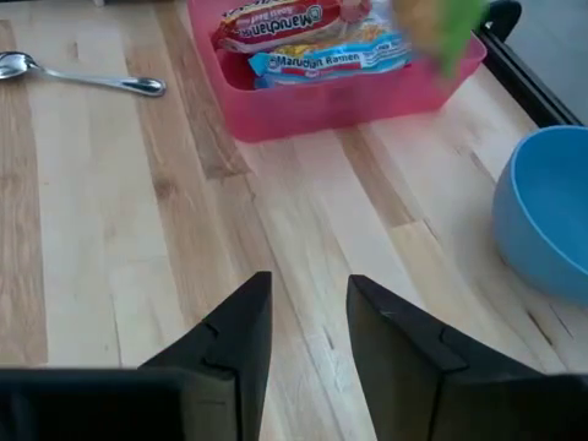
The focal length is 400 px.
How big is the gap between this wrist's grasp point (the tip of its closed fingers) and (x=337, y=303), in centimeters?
19.5

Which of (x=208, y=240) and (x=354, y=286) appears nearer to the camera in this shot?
(x=354, y=286)

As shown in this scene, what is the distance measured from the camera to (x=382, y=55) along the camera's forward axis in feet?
1.06

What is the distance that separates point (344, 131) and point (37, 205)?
27.6 cm

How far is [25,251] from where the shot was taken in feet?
0.92

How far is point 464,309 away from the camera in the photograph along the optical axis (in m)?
0.31

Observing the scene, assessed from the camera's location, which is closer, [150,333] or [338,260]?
[150,333]

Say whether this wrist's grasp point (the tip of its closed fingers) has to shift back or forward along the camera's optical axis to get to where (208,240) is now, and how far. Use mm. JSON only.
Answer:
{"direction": "forward", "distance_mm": 199}

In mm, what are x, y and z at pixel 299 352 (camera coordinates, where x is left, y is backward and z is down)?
(-4, -275, 91)

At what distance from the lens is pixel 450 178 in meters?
0.38

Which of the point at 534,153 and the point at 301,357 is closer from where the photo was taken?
the point at 301,357

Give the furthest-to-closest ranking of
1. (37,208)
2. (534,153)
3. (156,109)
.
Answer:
(156,109), (534,153), (37,208)

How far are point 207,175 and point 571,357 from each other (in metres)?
0.32

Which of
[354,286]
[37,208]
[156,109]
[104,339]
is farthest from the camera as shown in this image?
[156,109]

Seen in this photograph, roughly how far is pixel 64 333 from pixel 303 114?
0.830 feet

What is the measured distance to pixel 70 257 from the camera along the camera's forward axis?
0.28 metres

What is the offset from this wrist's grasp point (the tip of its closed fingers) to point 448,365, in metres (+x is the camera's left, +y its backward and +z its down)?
(-0.018, 0.049, 0.003)

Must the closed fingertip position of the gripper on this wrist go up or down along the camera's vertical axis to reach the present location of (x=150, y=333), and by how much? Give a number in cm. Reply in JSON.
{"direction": "down", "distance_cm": 5.8}

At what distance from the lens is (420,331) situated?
0.236 feet

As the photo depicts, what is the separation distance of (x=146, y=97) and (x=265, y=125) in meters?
0.12

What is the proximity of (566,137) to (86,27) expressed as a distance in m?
0.47

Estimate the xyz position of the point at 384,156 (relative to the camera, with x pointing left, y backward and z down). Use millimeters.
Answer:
(-85, -384, -61)

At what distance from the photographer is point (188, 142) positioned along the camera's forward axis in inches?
14.02

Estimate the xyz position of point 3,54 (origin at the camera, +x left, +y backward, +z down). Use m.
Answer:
(0.274, -0.361, -0.157)

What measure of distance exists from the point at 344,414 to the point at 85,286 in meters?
0.20

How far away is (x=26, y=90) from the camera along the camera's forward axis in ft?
1.18

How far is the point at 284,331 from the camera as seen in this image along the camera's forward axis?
28.1cm
